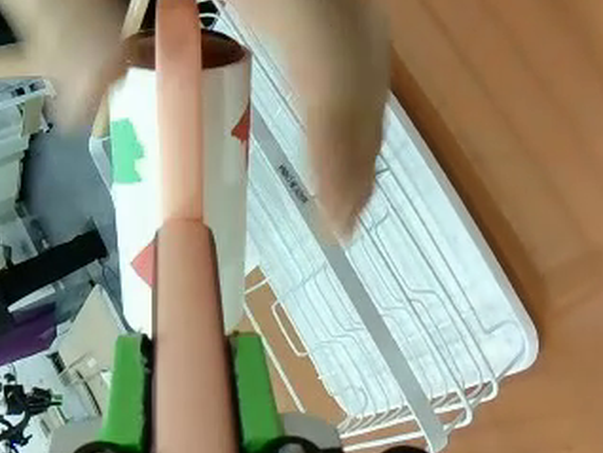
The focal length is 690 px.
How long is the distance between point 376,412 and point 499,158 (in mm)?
361

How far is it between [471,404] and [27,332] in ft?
13.820

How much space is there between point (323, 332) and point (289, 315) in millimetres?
64

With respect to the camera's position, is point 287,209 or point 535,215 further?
point 287,209

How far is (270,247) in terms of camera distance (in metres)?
0.807

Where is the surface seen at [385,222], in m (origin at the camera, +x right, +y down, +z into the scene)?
(0.076, -0.003, 0.612)

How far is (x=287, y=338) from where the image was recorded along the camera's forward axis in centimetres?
85.0

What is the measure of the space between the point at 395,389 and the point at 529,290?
235 mm

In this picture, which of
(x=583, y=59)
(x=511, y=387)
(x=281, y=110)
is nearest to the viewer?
(x=583, y=59)

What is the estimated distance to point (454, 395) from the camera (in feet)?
2.071

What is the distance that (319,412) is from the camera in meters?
0.857

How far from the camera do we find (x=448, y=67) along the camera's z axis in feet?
1.646

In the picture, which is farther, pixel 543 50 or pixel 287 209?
pixel 287 209

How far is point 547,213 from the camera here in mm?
480

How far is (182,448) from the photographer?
4.69 inches

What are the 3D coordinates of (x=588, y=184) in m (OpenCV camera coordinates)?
(0.197, -0.027, 0.443)

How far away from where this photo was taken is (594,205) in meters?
0.444

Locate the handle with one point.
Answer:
(175, 359)
